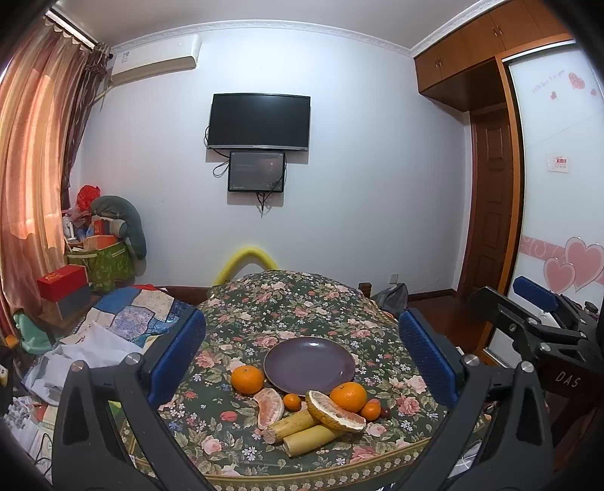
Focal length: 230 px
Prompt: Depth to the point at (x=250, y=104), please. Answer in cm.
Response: Close to 142.5 cm.

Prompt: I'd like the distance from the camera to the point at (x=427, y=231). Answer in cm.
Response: The point at (x=427, y=231) sits about 196.4 cm away.

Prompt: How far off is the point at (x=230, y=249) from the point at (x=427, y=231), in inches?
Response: Around 68.8 in.

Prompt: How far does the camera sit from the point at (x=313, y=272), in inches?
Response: Maybe 72.7 in.

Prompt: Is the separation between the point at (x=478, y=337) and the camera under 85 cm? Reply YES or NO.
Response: NO

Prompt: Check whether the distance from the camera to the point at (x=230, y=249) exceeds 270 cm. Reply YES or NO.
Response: NO

